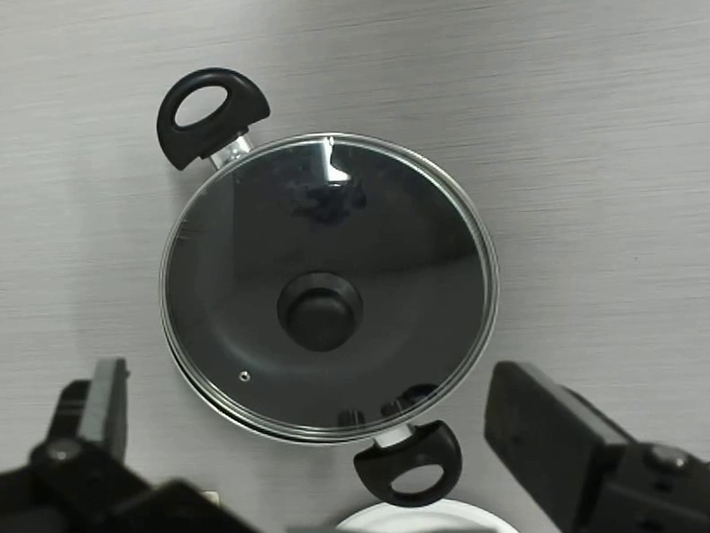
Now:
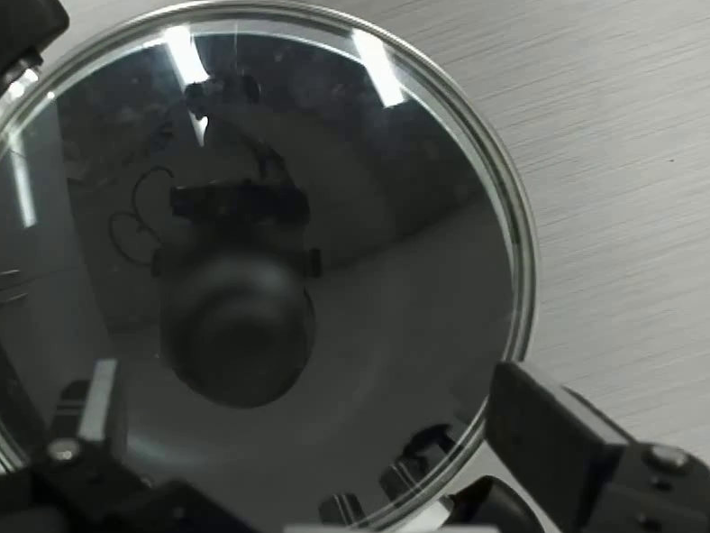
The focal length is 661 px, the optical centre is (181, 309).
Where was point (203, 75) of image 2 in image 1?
[338, 173]
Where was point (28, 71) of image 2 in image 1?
[240, 137]
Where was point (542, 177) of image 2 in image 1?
[543, 248]
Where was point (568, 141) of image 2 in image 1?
[566, 229]
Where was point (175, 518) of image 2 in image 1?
on the gripper
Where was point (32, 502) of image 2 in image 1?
on the gripper
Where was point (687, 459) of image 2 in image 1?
on the gripper
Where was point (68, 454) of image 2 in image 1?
on the gripper
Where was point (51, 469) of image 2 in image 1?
on the gripper
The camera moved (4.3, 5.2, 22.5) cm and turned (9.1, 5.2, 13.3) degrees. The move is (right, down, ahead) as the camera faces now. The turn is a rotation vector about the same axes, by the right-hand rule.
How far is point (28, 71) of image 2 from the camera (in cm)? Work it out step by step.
Match in image 1: (240, 137)
Lens distortion: small
Without the rotation = (240, 137) rotated by (-9.1, -5.2, -13.3) degrees = (151, 243)
Shift in y = 243 − 71 = 172 px
Pixels from centre = 243 − 309 = -66 px
Depth = (focal length × move down − pixels from centre × move ahead) ÷ shift = (661 × 5.2 − (-66) × 22.5) ÷ 172 = (3437.2 − (-1485)) ÷ 172 = 4922.2 ÷ 172 = 28.6 cm
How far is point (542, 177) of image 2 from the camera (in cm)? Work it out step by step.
Match in image 1: (543, 248)
Lens distortion: small
Without the rotation = (543, 248) rotated by (-9.1, -5.2, -13.3) degrees = (455, 282)
Shift in y = 282 − 177 = 105 px
Pixels from centre = 282 − 309 = -27 px
Depth = (focal length × move down − pixels from centre × move ahead) ÷ shift = (661 × 5.2 − (-27) × 22.5) ÷ 105 = (3437.2 − (-607.5)) ÷ 105 = 4044.7 ÷ 105 = 38.5 cm
